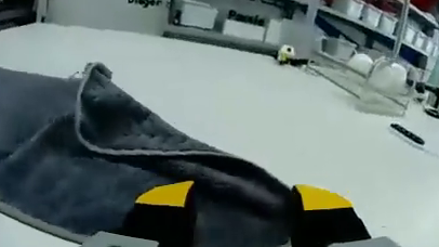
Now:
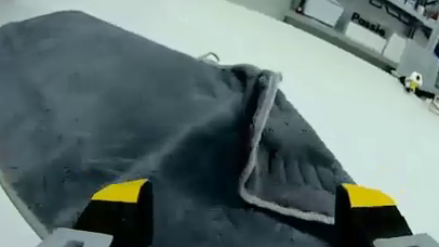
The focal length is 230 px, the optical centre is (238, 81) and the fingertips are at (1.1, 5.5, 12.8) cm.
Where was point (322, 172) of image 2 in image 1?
[144, 124]
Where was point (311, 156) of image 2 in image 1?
[132, 112]
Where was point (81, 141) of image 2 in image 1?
out of view
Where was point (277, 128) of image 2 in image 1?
[98, 95]
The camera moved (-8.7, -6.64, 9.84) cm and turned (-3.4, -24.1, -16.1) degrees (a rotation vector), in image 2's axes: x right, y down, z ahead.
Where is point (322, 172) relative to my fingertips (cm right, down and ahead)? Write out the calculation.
Same point in image 1: (144, 124)
Lens distortion: too large to triangulate
Depth ≈ 18.9 cm
Right of the camera ≈ 7.7 cm
Down from the camera ≈ 8.4 cm
From the fingertips = (right, down, depth) − fingertips = (7.7, 8.4, 18.9) − (1.1, 5.5, 12.8) = (6.6, 2.9, 6.1) cm
Between the fingers? no
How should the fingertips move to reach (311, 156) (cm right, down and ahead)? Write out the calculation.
Same point in image 1: (132, 112)
Lens distortion: too large to triangulate
Depth ≈ 19.0 cm
Right of the camera ≈ 6.5 cm
Down from the camera ≈ 6.7 cm
From the fingertips = (right, down, depth) − fingertips = (6.5, 6.7, 19.0) − (1.1, 5.5, 12.8) = (5.4, 1.2, 6.2) cm
Between the fingers? no
